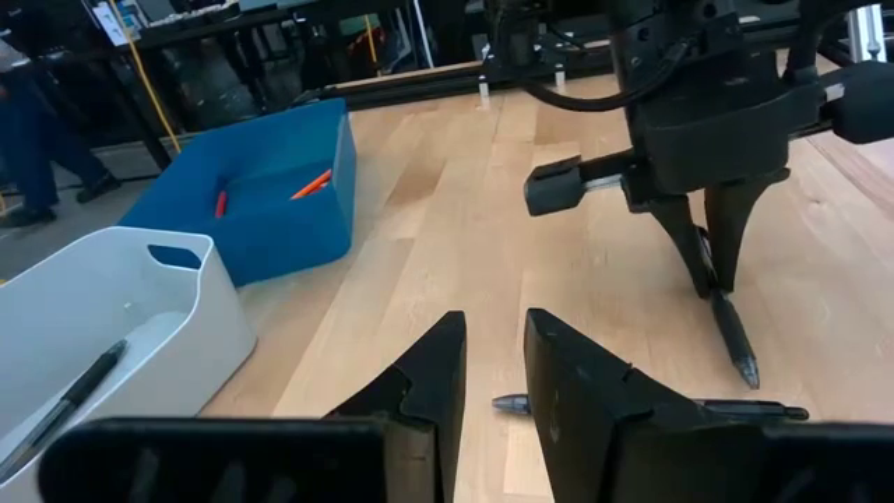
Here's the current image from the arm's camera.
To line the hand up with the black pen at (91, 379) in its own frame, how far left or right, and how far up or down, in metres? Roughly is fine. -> The in-plane displacement from the gripper axis to the black pen at (91, 379) amounts to 0.26 m left and 0.13 m down.
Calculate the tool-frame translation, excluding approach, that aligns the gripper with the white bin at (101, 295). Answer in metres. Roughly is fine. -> Move the gripper 0.27 m left and 0.09 m down.
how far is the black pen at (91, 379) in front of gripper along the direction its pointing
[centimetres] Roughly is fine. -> Looks like 16 cm.
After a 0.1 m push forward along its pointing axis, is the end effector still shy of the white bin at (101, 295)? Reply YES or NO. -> YES
